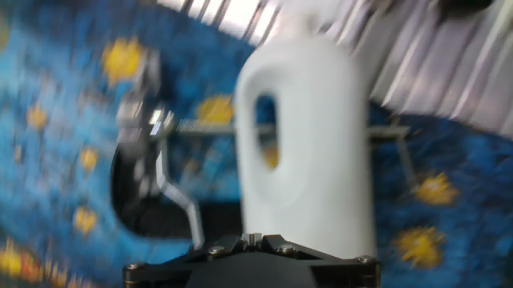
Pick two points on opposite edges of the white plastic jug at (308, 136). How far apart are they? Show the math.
Actual span ≈ 12.3 cm
Edge pixels: (236, 140), (366, 133)
Span in pixels = √((366 − 236)² + (140 − 133)²) = 130 px
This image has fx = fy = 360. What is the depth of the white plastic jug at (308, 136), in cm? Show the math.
Distance from the camera = focal length × actual span ÷ span in pixels = 360 × 12.3 ÷ 130 = 34.1 cm
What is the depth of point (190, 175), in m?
0.43
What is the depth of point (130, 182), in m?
0.41
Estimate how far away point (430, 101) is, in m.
0.43
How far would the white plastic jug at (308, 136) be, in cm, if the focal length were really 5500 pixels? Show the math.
Distance from the camera = focal length × actual span ÷ span in pixels = 5500 × 12.3 ÷ 130 = 520.4 cm
